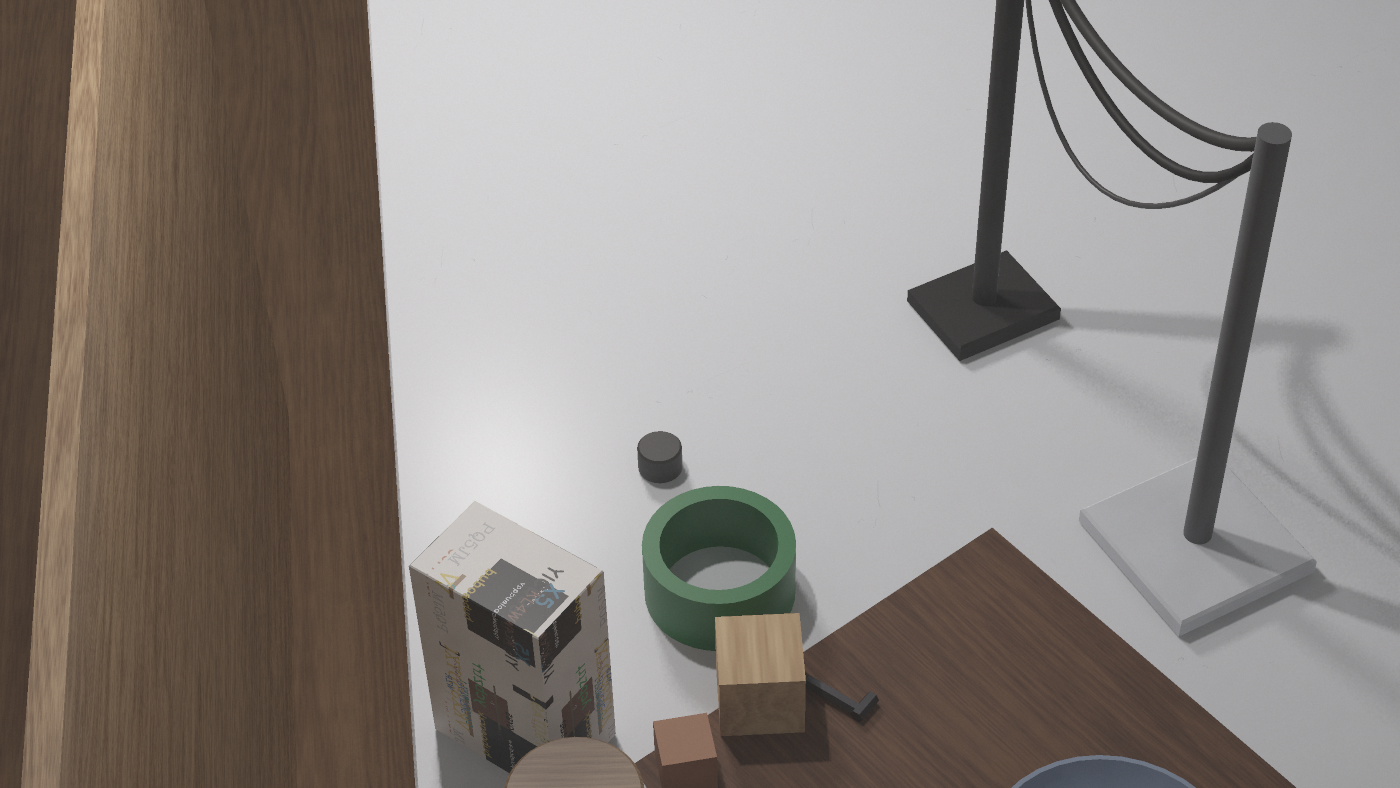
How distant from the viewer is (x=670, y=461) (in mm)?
1672

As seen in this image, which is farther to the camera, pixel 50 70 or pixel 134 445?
pixel 50 70

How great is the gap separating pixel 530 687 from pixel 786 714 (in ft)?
0.58

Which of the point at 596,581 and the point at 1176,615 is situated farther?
the point at 1176,615

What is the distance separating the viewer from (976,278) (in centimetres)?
176.3

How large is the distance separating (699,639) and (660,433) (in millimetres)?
170

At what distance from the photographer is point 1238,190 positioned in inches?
73.99

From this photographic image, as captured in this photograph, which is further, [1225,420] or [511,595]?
[1225,420]

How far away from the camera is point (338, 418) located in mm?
2854

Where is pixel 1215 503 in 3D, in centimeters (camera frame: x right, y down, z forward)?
(33.0, 7.0, 159.4)

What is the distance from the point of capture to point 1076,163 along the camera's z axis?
1590 mm

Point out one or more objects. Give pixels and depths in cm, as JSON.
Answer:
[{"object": "block", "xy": [760, 674], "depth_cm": 150.8}]

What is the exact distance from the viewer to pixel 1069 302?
70.85 inches

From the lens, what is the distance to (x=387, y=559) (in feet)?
8.88

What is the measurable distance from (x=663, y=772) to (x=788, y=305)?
435mm

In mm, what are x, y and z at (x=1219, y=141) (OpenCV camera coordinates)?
(298, -145, 1426)

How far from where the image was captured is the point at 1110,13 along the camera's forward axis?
2.03 meters

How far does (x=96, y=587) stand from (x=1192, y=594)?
2.243ft
